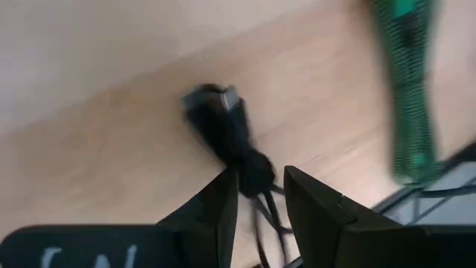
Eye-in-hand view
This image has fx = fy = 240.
How far to the side of the end effector does the plug seen at (212, 100) lie?
(1) left 2.2cm (2) right 2.2cm
1
how far forward must the claw go to be level with the plug seen at (212, 100)
(in centimetres)
0.7cm.
Camera frame question: should the TCP go up or down to point at the plug seen at (212, 100)?
(1) up (2) down
1
